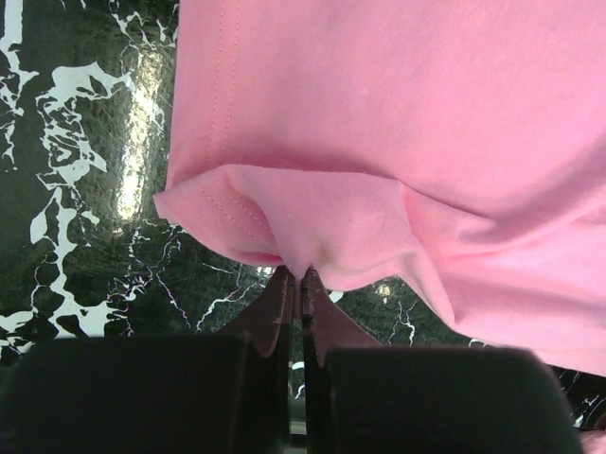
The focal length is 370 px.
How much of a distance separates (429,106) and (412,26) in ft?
0.113

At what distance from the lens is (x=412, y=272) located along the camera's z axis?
178 millimetres

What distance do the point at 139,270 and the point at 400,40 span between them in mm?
159

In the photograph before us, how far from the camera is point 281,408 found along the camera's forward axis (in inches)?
2.45

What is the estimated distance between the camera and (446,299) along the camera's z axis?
19.6cm

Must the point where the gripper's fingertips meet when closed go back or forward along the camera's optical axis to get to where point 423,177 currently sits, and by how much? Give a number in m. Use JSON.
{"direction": "forward", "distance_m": 0.032}

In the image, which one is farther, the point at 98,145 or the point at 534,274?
the point at 534,274

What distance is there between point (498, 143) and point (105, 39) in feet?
0.588

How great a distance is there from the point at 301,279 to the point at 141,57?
107 millimetres

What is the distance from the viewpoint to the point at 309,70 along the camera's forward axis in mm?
154

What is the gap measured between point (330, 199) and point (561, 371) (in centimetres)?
23.8

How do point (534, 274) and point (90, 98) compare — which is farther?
point (534, 274)

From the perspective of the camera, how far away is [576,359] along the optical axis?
0.810 feet

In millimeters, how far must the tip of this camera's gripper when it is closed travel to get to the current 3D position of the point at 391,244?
45

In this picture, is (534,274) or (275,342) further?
(534,274)

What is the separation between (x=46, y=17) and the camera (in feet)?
0.437

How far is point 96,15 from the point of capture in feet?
0.444

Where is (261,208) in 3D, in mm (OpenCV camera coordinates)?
(-18, -9, 153)

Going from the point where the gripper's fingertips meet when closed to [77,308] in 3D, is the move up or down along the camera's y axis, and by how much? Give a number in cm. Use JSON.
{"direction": "down", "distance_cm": 2.0}

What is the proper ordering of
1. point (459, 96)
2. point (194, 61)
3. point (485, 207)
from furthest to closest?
1. point (485, 207)
2. point (459, 96)
3. point (194, 61)

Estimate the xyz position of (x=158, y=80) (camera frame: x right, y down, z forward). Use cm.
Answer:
(-5.9, -6.0, 14.7)

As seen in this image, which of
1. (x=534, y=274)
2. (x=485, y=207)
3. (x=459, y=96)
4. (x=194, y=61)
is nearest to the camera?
(x=194, y=61)

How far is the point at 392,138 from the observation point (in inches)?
6.73

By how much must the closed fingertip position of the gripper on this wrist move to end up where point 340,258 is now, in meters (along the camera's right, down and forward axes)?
(0.017, -0.007, 0.006)

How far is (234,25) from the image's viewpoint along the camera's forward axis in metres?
0.143

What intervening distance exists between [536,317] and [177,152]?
218 mm

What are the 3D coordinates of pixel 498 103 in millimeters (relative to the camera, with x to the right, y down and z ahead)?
(92, -60, 173)
